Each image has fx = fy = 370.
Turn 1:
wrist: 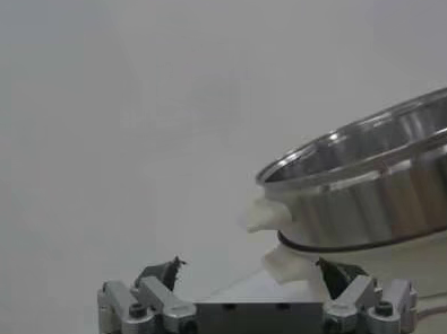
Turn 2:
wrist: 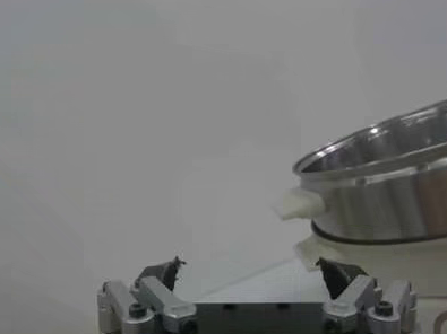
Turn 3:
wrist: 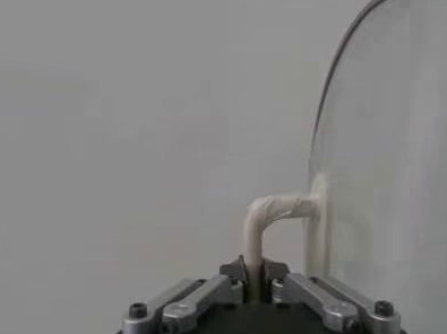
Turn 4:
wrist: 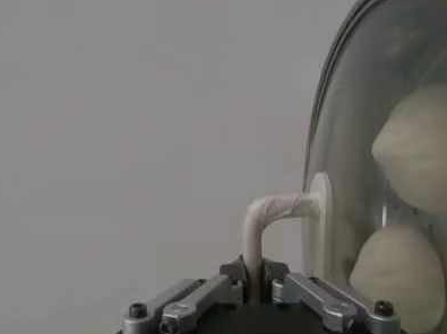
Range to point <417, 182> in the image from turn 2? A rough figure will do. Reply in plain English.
Approximately 288 millimetres.
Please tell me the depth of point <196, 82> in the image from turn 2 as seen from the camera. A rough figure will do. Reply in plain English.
Its depth is about 693 millimetres.
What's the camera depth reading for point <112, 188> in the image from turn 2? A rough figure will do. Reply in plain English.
689 millimetres, roughly.
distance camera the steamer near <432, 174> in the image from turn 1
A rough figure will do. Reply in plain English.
I'd estimate 279 millimetres.
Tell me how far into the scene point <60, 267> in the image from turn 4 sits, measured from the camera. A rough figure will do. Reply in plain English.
Roughly 495 millimetres.
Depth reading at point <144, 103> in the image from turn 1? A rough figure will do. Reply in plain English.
673 millimetres from the camera.
